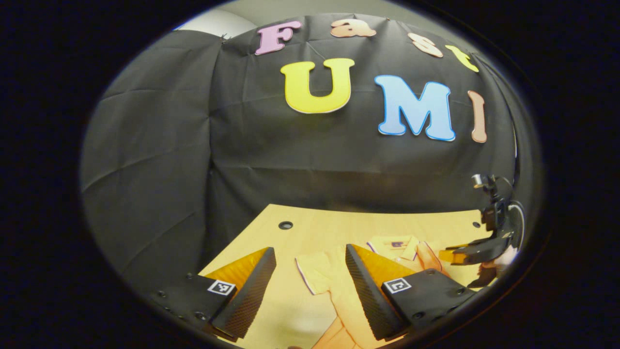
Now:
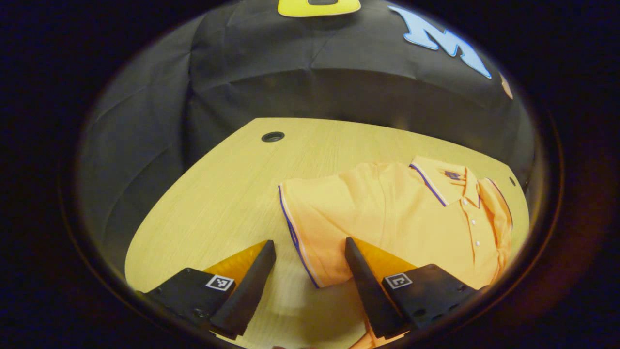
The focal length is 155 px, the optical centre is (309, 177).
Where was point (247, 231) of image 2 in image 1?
[282, 277]
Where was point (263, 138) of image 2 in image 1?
[279, 226]
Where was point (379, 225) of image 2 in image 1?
[343, 274]
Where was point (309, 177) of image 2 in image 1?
[310, 252]
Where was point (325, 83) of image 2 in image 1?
[319, 183]
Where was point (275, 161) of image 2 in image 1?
[291, 242]
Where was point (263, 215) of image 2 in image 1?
[289, 270]
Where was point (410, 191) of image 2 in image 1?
hidden
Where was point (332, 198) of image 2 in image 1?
[321, 262]
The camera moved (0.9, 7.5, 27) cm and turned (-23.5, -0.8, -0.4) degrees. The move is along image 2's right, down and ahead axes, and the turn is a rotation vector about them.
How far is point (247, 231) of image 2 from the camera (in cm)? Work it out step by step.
In image 1: (282, 277)
Lens distortion: too large to triangulate
Estimated depth ≈ 17.9 cm
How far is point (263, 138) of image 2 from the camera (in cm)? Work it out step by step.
In image 1: (279, 226)
Lens distortion: too large to triangulate
Estimated depth ≈ 38.0 cm
